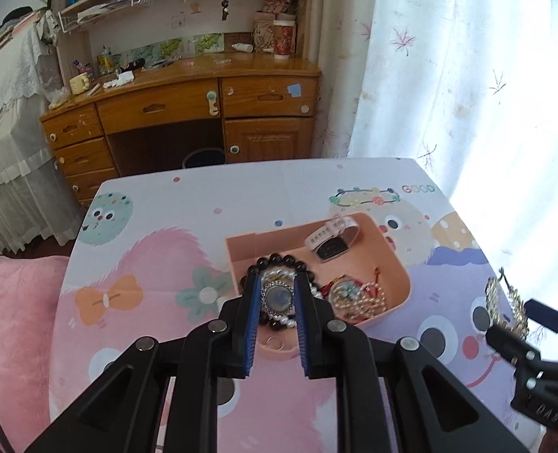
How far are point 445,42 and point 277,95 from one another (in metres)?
0.58

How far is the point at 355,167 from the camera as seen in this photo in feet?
1.41

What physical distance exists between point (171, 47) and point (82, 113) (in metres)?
0.62

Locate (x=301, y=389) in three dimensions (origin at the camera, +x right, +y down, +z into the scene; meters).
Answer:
(0.022, 0.160, 0.196)

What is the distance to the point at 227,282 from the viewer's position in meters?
0.27

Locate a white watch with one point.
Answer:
[332,239]

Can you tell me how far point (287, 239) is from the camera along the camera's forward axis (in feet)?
0.92

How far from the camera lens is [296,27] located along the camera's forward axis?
2.814 feet

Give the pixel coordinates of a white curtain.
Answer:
(480, 104)

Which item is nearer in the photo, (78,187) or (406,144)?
(406,144)

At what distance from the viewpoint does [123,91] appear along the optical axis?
615mm

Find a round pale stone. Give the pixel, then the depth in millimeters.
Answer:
[279, 298], 126 millimeters

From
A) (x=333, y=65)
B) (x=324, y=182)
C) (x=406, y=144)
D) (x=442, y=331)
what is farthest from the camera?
(x=333, y=65)

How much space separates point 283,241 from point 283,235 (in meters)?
0.01

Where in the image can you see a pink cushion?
[6,320]

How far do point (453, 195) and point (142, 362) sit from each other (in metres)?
0.50

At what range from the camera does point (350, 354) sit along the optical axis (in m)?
0.06

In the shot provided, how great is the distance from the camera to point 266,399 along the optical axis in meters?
0.19

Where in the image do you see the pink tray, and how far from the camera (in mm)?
(395, 259), 247 mm

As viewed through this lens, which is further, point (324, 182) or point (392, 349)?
point (324, 182)

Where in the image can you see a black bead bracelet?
[274, 261]

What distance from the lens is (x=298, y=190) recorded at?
0.38 m

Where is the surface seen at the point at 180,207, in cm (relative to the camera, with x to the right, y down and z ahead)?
(-15.0, -2.8, 34.5)
